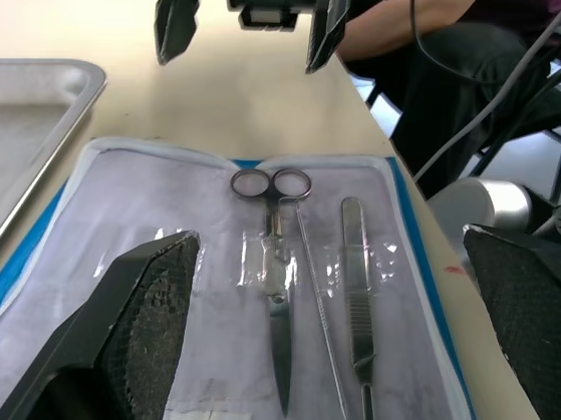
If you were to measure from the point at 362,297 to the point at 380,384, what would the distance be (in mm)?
38

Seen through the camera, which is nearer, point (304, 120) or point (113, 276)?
point (113, 276)

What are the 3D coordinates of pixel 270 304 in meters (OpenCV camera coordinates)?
(-0.004, 0.041, 0.174)

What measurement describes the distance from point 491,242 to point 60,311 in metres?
0.166

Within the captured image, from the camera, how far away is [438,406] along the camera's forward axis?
0.458 ft

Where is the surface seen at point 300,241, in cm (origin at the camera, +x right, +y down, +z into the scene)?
(1.0, 1.5, 19.8)

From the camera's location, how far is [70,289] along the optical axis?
0.583ft

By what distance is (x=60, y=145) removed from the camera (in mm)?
242

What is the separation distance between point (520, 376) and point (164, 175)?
0.201 metres

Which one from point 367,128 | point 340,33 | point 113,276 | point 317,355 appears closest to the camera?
point 113,276

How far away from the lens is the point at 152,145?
0.803ft

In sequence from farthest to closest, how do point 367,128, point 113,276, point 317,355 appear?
point 367,128
point 317,355
point 113,276

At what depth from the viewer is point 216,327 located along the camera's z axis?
0.550 feet

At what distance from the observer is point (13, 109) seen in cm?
32.2

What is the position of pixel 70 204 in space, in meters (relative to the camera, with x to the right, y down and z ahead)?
(-0.112, -0.003, 0.214)

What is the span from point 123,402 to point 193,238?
0.155 ft

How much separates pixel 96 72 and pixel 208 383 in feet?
0.807

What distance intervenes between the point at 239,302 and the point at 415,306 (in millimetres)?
77

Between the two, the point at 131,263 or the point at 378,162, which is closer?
the point at 131,263

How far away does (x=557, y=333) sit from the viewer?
6.6 centimetres

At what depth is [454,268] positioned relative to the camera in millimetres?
189

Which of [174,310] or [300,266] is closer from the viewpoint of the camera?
[174,310]

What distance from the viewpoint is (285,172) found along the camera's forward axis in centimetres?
23.5
